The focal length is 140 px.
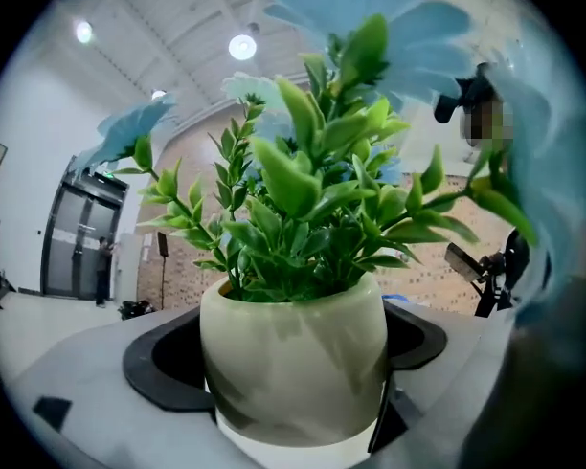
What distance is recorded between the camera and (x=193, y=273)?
195.8cm

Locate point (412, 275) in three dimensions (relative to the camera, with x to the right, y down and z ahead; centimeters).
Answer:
(124.5, 42.9, 124.0)

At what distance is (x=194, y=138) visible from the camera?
302.0 cm

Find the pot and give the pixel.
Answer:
[294, 358]

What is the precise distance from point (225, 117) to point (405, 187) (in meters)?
4.16

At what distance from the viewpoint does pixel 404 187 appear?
145.7cm

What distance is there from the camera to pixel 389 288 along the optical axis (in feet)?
4.21

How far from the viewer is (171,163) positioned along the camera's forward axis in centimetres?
303.8

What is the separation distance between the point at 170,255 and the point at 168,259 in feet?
0.40

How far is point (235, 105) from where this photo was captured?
2965 mm

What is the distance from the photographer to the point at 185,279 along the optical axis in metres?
1.98

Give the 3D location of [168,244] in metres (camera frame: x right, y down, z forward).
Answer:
(-2.395, 0.197, 2.285)

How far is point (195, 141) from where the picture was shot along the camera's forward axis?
2953 millimetres
